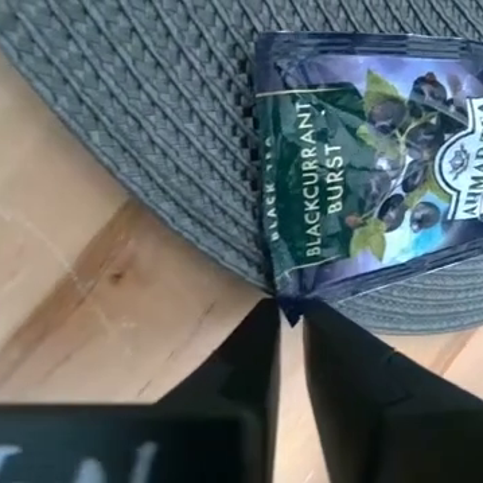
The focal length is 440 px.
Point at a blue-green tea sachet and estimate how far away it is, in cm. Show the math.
Position in the image: (385, 106)
Edges: (381, 285), (386, 35)
Size in pixels = sqrt((386 - 381)^2 + (285 - 35)^2) = 250 px
Real size ≈ 5.8 cm
Distance = focal length * real size / size in pixels = 440 * 5.8 / 250 = 10.2 cm
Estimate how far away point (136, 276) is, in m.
0.096
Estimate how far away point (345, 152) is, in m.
0.095
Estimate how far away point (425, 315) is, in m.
0.144
